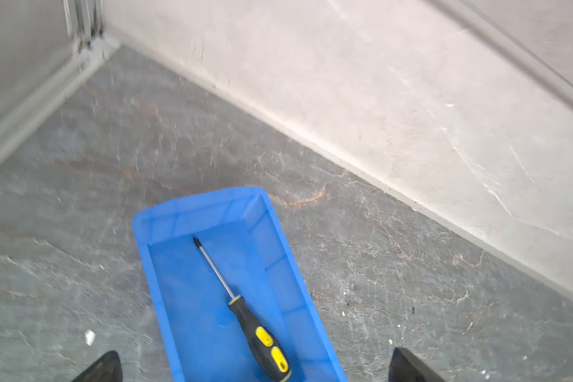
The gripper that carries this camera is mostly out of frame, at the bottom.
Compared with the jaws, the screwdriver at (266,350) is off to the right.
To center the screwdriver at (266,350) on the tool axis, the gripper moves 1 centimeter to the right and 14 centimeters down.
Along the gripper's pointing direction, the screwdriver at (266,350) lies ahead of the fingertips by 12 centimeters.
